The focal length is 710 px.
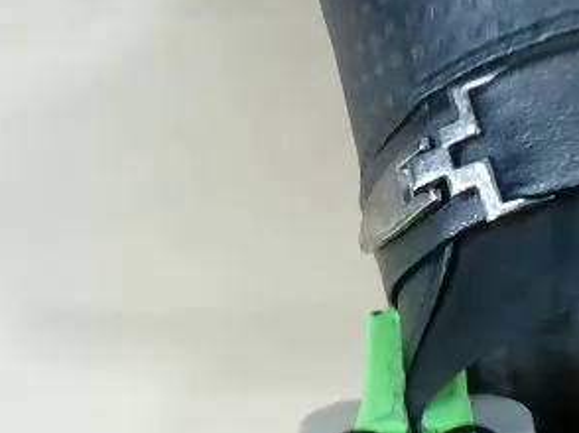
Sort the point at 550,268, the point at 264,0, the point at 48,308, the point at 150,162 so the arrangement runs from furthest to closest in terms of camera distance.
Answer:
the point at 48,308, the point at 150,162, the point at 264,0, the point at 550,268

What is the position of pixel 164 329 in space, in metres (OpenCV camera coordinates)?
(-0.047, 0.041, 0.259)

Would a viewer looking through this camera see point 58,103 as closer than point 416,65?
No

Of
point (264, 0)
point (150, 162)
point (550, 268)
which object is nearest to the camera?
point (550, 268)

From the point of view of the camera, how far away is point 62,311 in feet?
0.839

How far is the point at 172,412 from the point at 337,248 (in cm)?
9.6

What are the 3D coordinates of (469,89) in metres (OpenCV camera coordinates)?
(0.028, -0.020, 0.109)

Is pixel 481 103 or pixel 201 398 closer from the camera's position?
pixel 481 103

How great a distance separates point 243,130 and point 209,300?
6.4 centimetres

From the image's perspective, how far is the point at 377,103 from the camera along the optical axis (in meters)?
0.126

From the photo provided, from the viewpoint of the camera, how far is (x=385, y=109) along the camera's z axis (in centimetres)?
12.3

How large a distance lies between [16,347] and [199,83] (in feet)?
0.419

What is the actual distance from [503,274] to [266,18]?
0.135 m

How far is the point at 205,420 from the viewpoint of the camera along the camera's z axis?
0.277 meters

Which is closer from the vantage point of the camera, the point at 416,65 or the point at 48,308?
the point at 416,65

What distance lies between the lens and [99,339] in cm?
26.0

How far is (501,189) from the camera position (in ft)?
0.340

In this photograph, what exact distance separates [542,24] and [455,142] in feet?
0.076

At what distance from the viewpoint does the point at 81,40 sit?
0.706 feet

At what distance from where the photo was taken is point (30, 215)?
0.239 metres

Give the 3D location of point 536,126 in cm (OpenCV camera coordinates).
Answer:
(3.7, -1.3, 10.2)

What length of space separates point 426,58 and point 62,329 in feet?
0.633

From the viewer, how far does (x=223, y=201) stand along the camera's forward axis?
9.35 inches
